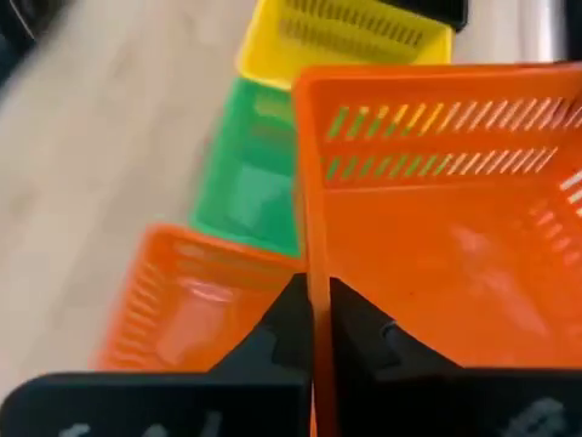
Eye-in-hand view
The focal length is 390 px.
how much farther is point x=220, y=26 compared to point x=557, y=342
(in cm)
About 17.0 centimetres
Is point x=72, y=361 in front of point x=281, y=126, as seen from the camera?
Yes
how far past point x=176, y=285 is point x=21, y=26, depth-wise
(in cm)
About 4.5 centimetres
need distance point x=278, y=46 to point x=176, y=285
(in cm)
About 21.5 centimetres
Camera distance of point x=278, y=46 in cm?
About 33.3 centimetres
